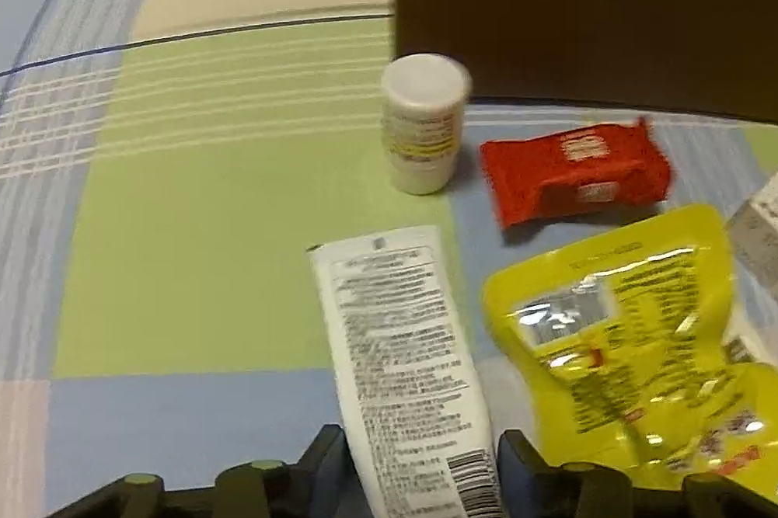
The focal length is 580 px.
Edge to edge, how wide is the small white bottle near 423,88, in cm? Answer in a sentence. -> The small white bottle near 423,88 is approximately 2.5cm in width.
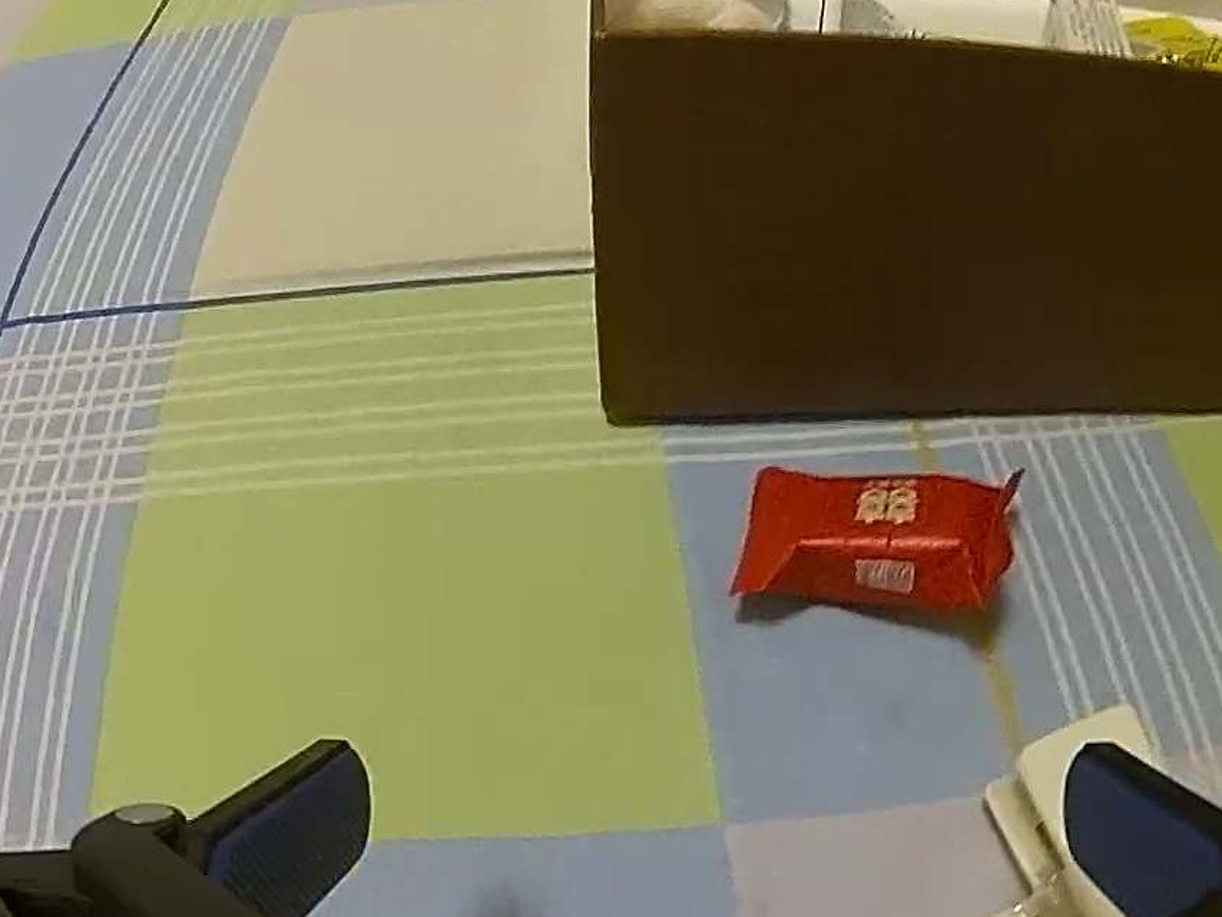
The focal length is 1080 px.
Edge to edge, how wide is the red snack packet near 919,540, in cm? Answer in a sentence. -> The red snack packet near 919,540 is approximately 3.0cm in width.
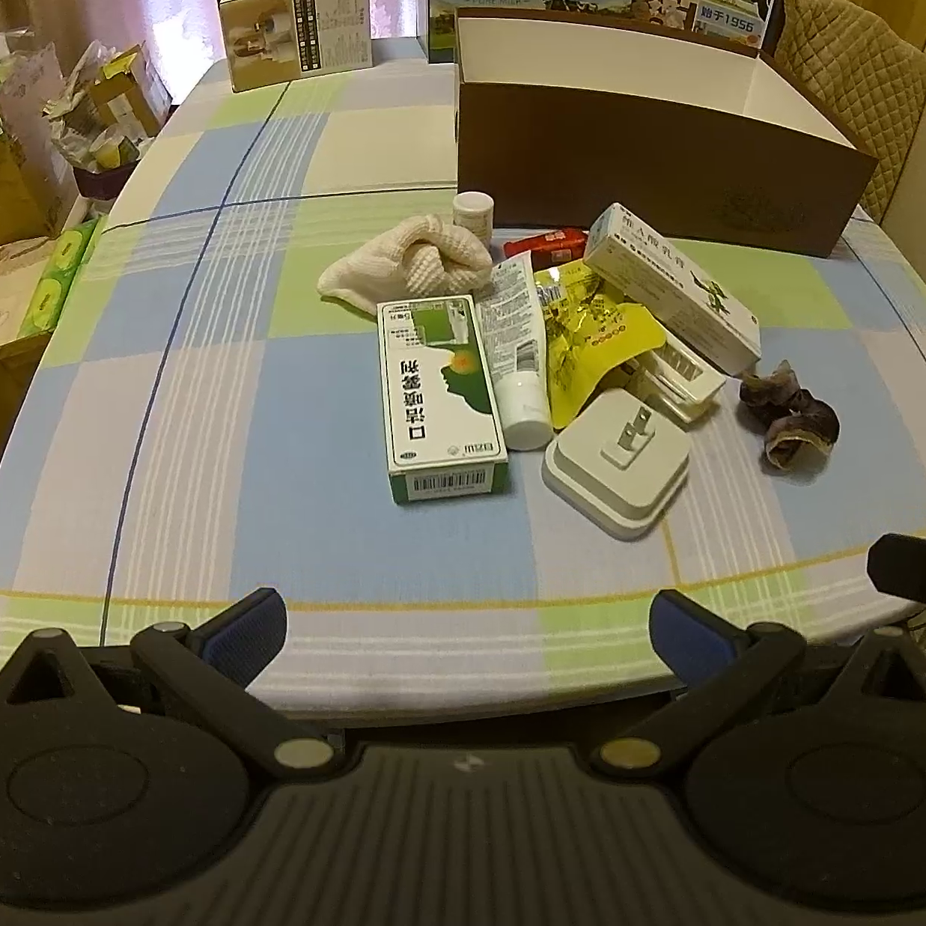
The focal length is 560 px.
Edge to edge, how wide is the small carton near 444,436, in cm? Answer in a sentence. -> The small carton near 444,436 is approximately 5.5cm in width.
